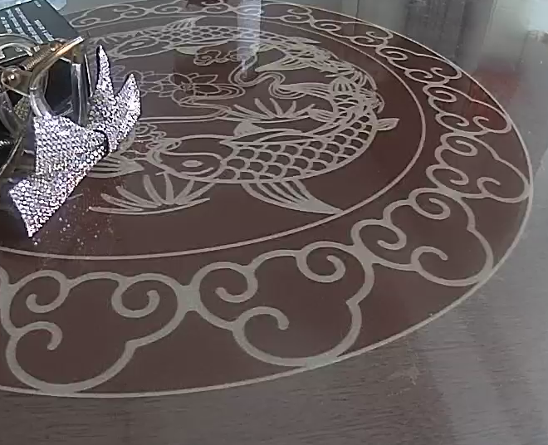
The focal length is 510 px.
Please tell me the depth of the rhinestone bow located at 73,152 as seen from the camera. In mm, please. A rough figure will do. Approx. 170 mm.
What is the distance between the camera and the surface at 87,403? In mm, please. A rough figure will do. Approx. 116 mm.
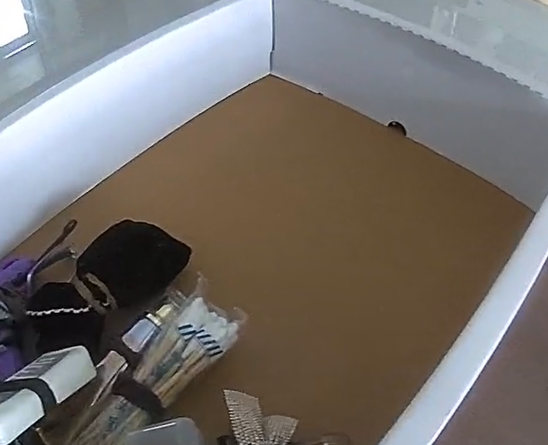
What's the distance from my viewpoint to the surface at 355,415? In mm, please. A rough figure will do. Approx. 278 mm.
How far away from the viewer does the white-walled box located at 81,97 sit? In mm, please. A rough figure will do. Approx. 332 mm.
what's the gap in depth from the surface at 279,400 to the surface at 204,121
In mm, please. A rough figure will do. Approx. 181 mm.
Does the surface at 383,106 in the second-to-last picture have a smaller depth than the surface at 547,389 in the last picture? Yep.
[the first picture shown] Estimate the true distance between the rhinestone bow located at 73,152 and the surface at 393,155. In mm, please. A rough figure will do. Approx. 126 mm.
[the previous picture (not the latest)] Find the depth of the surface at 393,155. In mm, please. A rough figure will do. Approx. 210 mm.
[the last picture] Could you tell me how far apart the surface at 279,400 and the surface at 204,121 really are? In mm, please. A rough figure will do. Approx. 276 mm.
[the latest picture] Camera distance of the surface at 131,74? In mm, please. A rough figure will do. Approx. 358 mm.
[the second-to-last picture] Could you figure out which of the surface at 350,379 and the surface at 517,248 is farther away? The surface at 517,248.
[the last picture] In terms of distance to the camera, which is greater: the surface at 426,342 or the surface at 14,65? The surface at 14,65.
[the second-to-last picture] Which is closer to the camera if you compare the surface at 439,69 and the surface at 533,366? The surface at 533,366.
